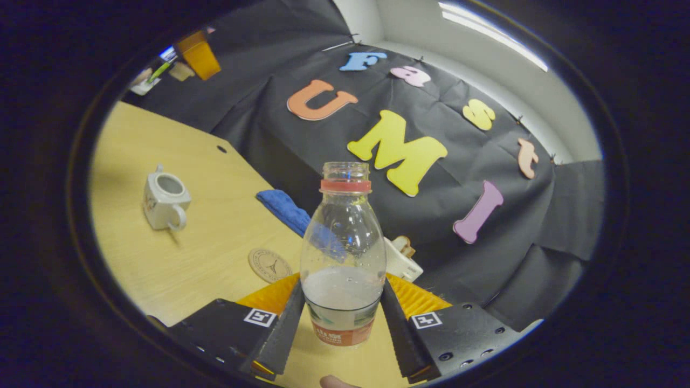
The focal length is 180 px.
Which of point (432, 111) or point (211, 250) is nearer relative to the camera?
point (211, 250)

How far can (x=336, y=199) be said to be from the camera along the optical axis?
0.343 ft

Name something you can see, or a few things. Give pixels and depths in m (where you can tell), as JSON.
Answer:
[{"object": "white teapot", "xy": [161, 198]}, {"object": "pale teapot lid", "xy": [180, 70]}, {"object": "coaster", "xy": [269, 265], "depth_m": 0.274}, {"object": "clear water bottle", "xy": [343, 253]}]

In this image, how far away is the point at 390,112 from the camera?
2.433ft

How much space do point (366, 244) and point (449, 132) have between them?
877 mm

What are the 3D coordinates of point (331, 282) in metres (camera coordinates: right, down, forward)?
(-0.009, 0.058, 0.093)

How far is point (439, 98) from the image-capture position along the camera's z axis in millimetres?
749

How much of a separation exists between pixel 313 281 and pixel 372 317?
63 millimetres

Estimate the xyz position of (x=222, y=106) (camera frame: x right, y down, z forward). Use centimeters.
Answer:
(-80.1, -66.6, 74.1)

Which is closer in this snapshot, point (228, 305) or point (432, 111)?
point (228, 305)

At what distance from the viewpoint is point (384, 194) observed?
68.0 cm

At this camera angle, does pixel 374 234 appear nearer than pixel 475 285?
Yes

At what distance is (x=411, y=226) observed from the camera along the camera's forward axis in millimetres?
649

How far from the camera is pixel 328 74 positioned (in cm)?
85.7

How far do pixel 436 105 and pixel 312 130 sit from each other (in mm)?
703

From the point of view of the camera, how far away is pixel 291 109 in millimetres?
797

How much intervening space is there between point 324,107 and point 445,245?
3.090ft

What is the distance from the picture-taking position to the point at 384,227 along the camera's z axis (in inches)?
26.35
